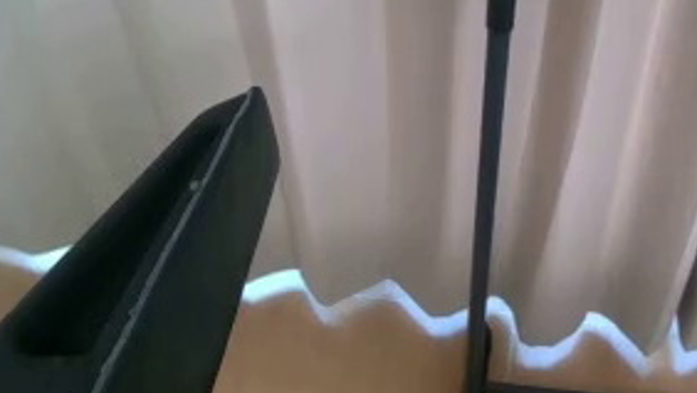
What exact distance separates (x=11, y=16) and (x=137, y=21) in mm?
179

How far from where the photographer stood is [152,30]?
113.7 centimetres

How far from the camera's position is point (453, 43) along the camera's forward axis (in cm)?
100.8

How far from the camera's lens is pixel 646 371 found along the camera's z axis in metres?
1.301

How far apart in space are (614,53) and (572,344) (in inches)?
23.40

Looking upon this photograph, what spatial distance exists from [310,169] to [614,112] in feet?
1.471

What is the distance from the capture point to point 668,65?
0.959 m

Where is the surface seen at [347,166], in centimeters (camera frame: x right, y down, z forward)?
(0.2, -4.6, 121.7)

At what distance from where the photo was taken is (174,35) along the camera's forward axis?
1134mm

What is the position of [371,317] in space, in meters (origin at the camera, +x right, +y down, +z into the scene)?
(0.046, 0.206, 1.435)

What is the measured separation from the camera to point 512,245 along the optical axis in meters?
1.245

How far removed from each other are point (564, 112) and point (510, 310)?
450mm

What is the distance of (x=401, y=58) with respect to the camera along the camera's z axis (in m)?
1.063

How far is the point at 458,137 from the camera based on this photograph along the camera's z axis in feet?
3.639

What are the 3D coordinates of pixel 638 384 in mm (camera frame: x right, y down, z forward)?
(474, 310, 1288)

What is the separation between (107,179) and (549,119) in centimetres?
73.5

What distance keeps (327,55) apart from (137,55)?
282 mm

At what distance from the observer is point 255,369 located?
1.390 m
